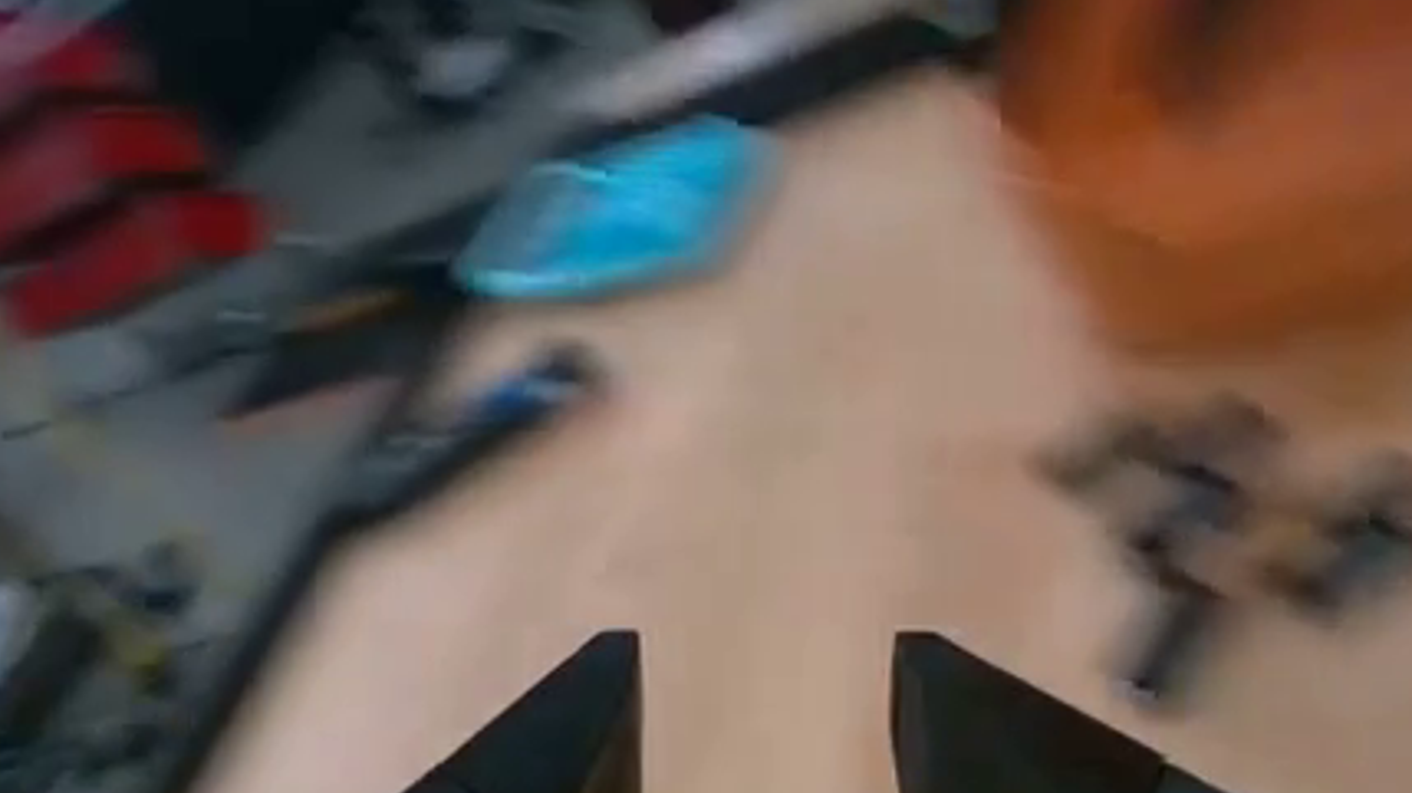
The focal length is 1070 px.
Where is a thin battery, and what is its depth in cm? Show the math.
Position in the image: (426, 452)
Edge pixels: (338, 506), (598, 364)
Size in pixels = √((598 - 338)² + (506 - 364)²) = 296 px
Actual size ≈ 14.5 cm
Distance = focal length × actual size / size in pixels = 1070 × 14.5 / 296 = 52.4 cm
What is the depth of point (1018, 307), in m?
0.382
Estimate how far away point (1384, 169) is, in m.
0.271
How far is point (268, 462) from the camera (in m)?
3.228
